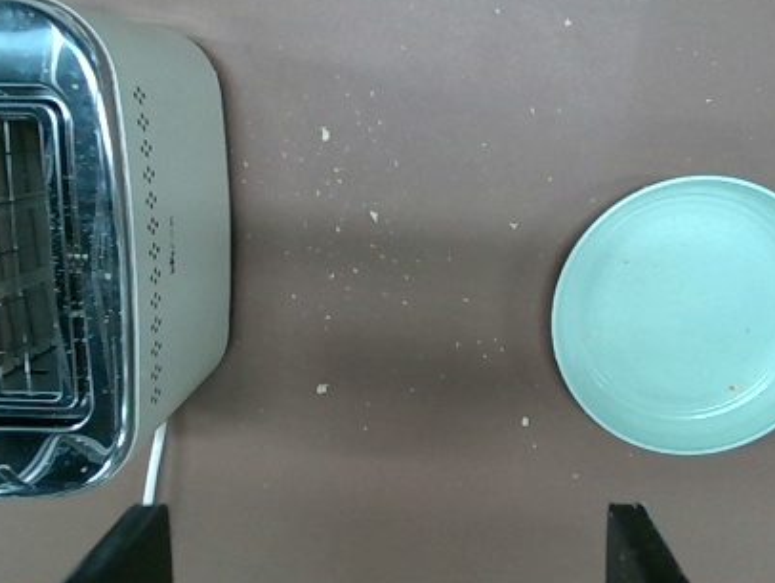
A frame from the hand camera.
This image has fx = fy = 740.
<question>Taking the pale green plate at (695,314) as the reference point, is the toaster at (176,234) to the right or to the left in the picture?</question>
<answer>left</answer>
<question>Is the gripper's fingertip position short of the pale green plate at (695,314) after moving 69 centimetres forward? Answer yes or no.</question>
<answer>no</answer>
